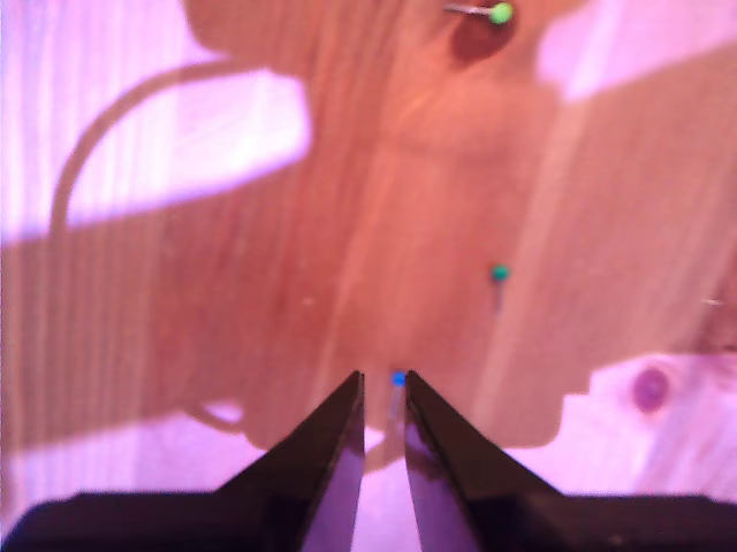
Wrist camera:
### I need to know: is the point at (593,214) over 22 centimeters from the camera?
no

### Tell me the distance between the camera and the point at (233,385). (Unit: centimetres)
14.0 centimeters

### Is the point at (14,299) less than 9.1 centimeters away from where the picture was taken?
no

